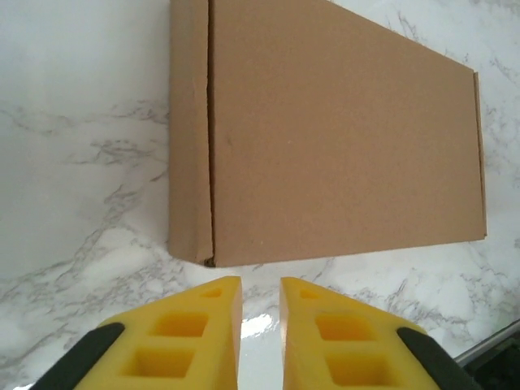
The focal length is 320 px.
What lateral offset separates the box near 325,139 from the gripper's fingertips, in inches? right: 1.4 in
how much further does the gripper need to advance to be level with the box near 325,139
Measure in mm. 111 mm
